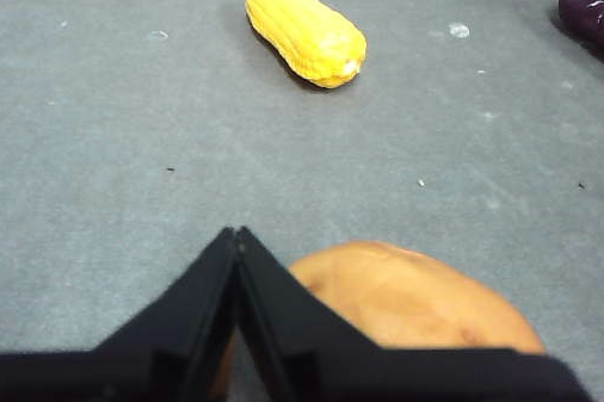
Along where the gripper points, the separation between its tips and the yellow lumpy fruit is 23.8 cm.
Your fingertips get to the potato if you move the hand 4.2 cm to the right, 1.6 cm down and 1.0 cm forward.
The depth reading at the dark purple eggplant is 39.6 cm.
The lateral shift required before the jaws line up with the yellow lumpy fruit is 4.5 cm to the right.
